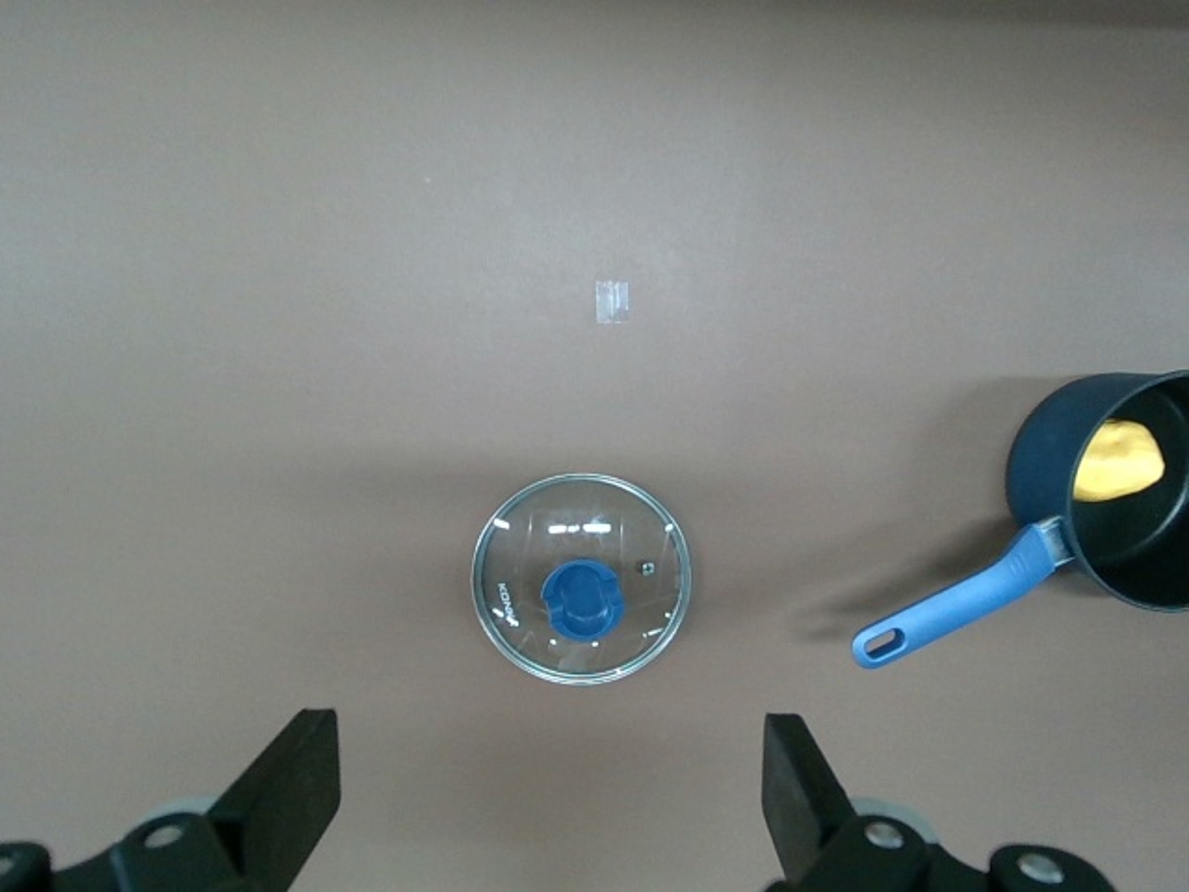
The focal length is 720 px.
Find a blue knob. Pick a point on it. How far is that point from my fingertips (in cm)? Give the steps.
Where the fingertips would meet: pixel (555, 726), depth ≈ 16.4 cm
Blue knob: pixel (584, 599), depth ≈ 54.1 cm
Forward = object depth - fingertip depth = 54.1 - 16.4 = 37.7 cm
Right of the fingertips ≈ -0.2 cm
Down from the fingertips ≈ 4.7 cm
Total distance = √(forward² + right² + down²) = √(37.7² + (-0.2)² + 4.7²) = 38.0 cm
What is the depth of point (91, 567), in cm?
55.3
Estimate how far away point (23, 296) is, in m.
0.519
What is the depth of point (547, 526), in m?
0.561
